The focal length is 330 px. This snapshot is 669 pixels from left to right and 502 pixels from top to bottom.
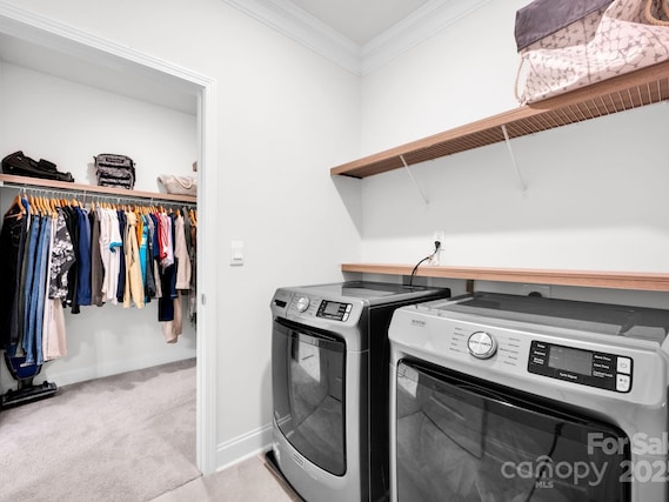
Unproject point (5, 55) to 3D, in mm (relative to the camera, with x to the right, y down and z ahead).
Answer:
(-2509, -1486, 2468)

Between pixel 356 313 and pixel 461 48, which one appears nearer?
pixel 356 313

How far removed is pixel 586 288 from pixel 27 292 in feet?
11.1

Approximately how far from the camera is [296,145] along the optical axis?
6.69 ft

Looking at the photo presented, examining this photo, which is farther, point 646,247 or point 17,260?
point 17,260

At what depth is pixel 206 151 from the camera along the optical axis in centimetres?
166

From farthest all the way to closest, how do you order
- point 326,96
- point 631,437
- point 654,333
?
1. point 326,96
2. point 654,333
3. point 631,437

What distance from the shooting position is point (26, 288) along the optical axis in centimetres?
229

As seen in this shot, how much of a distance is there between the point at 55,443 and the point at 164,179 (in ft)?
7.33

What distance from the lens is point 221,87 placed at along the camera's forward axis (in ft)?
5.67

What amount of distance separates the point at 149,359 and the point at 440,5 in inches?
148

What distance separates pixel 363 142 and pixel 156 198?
205 cm

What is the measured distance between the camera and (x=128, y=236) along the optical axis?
2.76 metres

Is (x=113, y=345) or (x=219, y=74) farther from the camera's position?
(x=113, y=345)

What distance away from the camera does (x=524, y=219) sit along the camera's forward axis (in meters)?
1.60

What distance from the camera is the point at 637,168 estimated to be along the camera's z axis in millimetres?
1291

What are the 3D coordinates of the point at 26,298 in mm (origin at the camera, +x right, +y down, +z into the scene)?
(-2186, 334, 2298)

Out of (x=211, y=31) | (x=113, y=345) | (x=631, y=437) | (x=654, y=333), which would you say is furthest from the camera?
(x=113, y=345)

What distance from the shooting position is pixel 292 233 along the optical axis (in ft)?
6.61

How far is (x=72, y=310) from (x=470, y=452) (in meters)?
2.92

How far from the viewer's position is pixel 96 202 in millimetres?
2879

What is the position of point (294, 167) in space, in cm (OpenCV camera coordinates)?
(-25, -52, 203)

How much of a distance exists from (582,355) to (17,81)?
3968 millimetres
